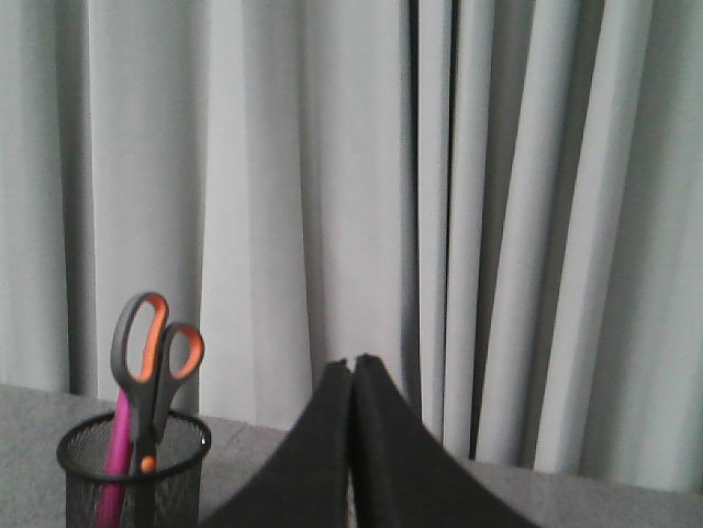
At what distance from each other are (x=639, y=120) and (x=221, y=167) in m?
0.405

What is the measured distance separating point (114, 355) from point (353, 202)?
0.949 ft

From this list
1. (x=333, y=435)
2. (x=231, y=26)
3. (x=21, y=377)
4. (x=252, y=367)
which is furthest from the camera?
(x=21, y=377)

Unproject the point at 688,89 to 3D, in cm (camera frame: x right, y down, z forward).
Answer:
(30.2, -14.8, 49.2)

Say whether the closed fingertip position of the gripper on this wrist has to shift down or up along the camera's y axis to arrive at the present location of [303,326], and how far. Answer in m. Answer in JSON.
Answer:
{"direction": "down", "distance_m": 0.045}

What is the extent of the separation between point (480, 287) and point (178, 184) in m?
0.340

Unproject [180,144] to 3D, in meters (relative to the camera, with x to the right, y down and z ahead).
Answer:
(-0.187, -0.115, 0.577)

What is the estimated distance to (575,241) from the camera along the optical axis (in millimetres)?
509

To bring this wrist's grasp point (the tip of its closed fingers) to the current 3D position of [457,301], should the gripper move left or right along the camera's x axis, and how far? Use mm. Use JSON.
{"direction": "right", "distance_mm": 101}

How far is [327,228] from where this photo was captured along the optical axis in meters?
0.577

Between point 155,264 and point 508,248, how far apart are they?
37.2cm

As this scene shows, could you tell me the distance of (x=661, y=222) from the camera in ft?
1.696

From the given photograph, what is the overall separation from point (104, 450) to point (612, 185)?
1.525 feet

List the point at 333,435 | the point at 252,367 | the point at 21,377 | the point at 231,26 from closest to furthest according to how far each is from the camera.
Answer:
1. the point at 333,435
2. the point at 231,26
3. the point at 252,367
4. the point at 21,377

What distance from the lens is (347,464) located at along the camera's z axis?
0.248 feet

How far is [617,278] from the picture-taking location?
0.536 m

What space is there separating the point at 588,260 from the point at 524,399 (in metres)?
0.160

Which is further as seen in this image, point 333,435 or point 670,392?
point 670,392

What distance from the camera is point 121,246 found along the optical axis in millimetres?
574

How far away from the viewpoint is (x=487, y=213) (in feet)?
1.786

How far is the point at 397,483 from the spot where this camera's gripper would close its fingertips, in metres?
0.049

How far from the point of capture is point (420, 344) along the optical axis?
21.91 inches

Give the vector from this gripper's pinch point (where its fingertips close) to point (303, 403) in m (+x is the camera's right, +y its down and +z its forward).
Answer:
(-0.056, 0.128, 0.456)

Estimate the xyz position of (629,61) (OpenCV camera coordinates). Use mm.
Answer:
(239, -167, 472)

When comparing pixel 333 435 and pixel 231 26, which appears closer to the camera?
pixel 333 435

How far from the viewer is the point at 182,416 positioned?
1.232 ft
